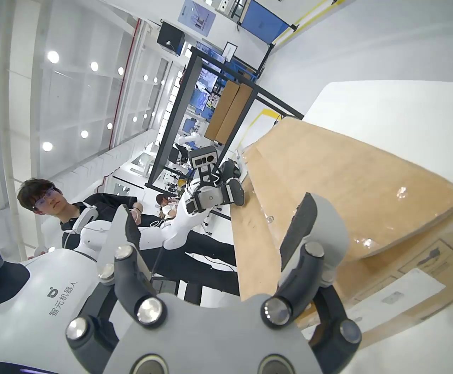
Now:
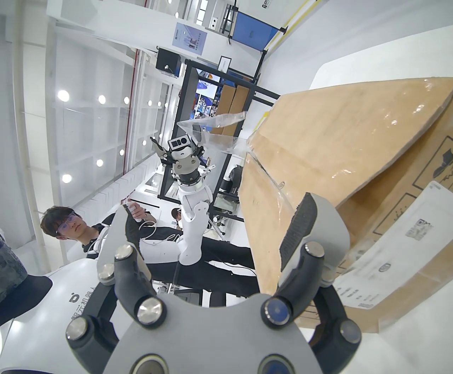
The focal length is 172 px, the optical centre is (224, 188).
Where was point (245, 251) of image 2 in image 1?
[227, 248]
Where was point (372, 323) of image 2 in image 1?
hidden
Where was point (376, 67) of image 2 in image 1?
[382, 102]
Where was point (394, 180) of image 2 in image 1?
[383, 263]
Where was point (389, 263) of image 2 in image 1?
[361, 317]
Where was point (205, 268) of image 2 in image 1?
[186, 260]
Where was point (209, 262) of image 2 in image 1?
[190, 254]
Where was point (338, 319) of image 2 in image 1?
on the gripper
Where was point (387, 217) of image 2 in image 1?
[369, 289]
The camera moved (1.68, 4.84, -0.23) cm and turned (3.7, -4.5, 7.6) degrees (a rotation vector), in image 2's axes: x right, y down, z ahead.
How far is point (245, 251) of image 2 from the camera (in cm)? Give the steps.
In image 1: (227, 248)
Lens distortion: small
Corrected for the turn = (227, 248) rotated by (-3.7, 4.5, -7.6) degrees = (250, 259)
Disparity in y = 259 - 251 = 8 px, too small to triangulate
Depth ≈ 114.4 cm
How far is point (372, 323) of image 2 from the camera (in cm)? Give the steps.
In image 1: hidden, so can't triangulate
Depth ≈ 18.7 cm
